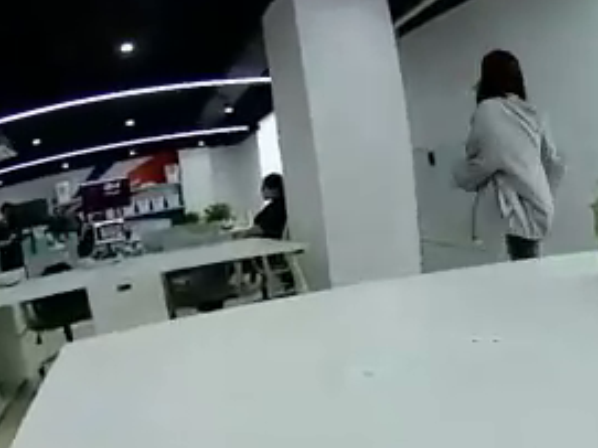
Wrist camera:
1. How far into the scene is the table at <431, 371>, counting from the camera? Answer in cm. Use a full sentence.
The table at <431, 371> is at a depth of 58.5 cm.
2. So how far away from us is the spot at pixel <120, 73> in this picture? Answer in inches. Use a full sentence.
The estimated depth of the spot at pixel <120, 73> from the camera is 180.9 in.
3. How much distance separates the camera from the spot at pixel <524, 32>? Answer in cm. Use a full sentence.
The depth of the spot at pixel <524, 32> is 266.3 cm.
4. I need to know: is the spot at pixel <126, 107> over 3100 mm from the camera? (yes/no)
yes
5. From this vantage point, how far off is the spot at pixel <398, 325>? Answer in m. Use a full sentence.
Along the camera's viewing axis, the spot at pixel <398, 325> is 0.818 m out.
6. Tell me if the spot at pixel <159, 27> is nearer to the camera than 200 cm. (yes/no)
no
